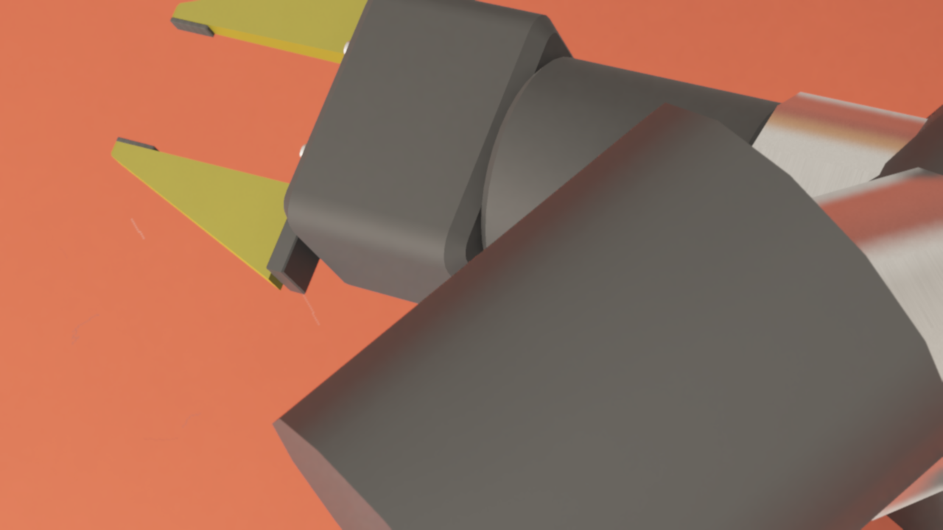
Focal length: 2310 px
Is the spot at pixel (920, 135) nearer to the camera than the spot at pixel (247, 189), or the other way round?

spot at pixel (920, 135)

Give me the range from the camera to the spot at pixel (229, 441). Give it in mm. Number only.

851

Depth estimate for the spot at pixel (721, 345), please. Give it in mm. Number only.

467

